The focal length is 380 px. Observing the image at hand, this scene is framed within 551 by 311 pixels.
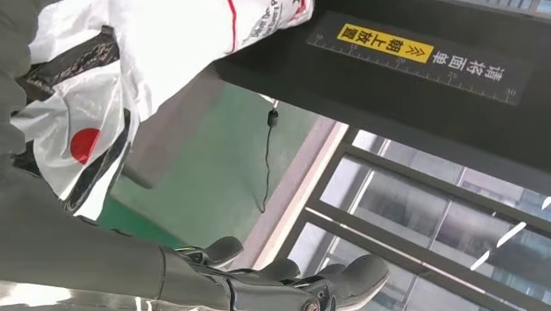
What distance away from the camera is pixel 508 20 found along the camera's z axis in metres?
0.352

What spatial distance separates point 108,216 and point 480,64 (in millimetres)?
397

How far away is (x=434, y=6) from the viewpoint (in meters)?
0.382

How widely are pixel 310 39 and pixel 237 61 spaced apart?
0.263ft

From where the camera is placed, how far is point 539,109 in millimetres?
306

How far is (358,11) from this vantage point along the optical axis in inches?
15.81

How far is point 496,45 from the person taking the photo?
13.53 inches

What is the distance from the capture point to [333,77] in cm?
37.3

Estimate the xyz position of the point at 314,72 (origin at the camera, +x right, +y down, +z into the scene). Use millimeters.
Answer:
(39, -82, 380)

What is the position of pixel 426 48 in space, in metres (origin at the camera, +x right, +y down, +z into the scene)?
(0.144, -0.102, 0.362)

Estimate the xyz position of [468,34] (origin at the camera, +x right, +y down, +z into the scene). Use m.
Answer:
(0.182, -0.115, 0.358)

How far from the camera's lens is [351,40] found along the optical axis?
38.7cm

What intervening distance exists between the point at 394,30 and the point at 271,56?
0.127m

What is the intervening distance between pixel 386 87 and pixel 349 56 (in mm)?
53

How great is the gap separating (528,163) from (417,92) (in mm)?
108

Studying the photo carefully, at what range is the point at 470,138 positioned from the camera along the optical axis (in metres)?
0.312

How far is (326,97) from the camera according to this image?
1.201 ft
